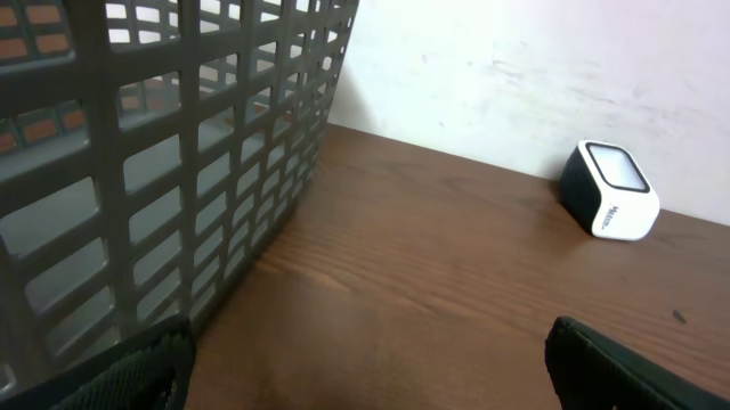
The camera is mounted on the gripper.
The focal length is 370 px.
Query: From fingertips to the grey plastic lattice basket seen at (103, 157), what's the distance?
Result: 9.1 cm
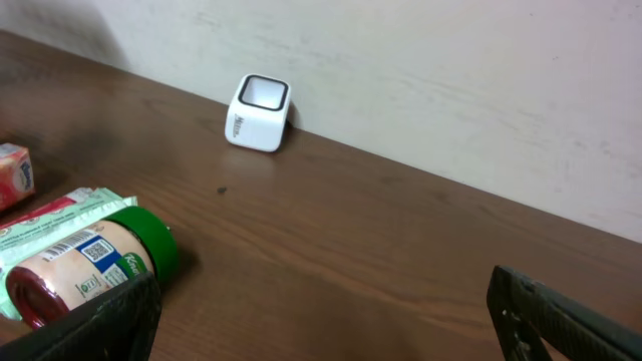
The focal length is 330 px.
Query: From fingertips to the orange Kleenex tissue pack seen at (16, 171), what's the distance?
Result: 33.8 cm
